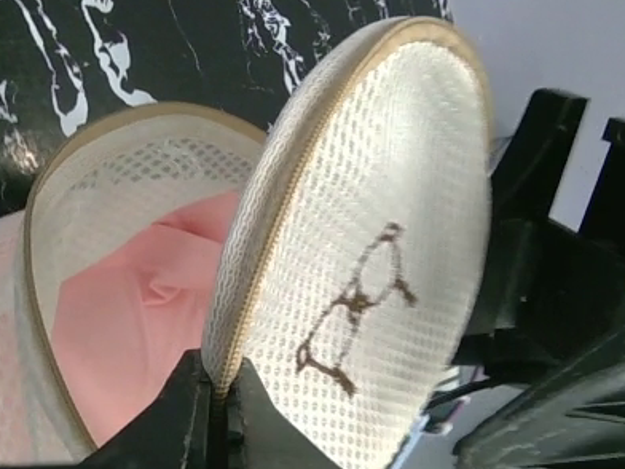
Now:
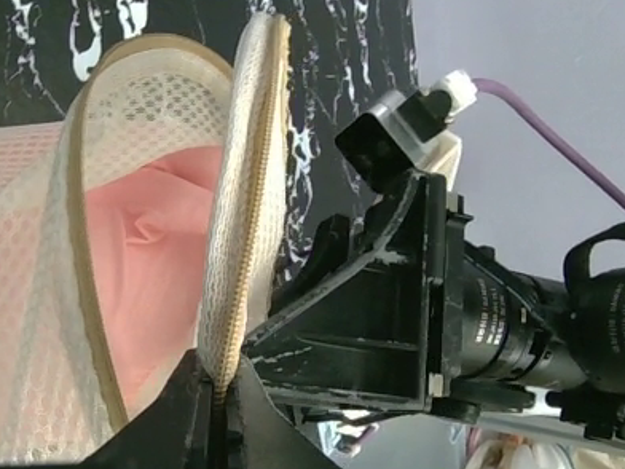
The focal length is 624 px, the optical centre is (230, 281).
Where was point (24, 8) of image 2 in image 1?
[0, 89]
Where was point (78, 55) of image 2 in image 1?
[65, 116]
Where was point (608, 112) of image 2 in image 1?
out of view
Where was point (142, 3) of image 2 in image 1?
[122, 44]
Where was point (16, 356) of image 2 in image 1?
hidden
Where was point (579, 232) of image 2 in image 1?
out of view
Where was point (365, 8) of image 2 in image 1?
out of view
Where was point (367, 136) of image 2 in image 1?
moved
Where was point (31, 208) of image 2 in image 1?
[9, 320]
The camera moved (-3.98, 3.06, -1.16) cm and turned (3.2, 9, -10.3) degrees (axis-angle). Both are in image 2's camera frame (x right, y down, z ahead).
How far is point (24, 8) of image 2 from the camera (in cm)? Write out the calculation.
Same point in image 1: (0, 89)
Lens distortion: small
Without the rotation = (0, 89) rotated by (-3.2, -9, 10.3) degrees = (-75, 66)
Parallax in x = -75 - 24 = -99 px
Pixels from centre = -75 - 230 = -305 px
Depth = (focal length × move right - pixels from centre × move ahead) / parallax = (624 × (-3.98) - (-305) × (-1.16)) / (-99) = (-2483.52 - 353.8) / (-99) = -2837.32 / (-99) = 28.7 cm
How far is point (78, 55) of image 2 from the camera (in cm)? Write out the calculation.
Same point in image 1: (65, 116)
Lens distortion: small
Without the rotation = (65, 116) rotated by (-3.2, -9, 10.3) degrees = (-10, 108)
Parallax in x = -10 - 78 = -88 px
Pixels from centre = -10 - 230 = -240 px
Depth = (focal length × move right - pixels from centre × move ahead) / parallax = (624 × (-3.98) - (-240) × (-1.16)) / (-88) = (-2483.52 - 278.4) / (-88) = -2761.92 / (-88) = 31.4 cm
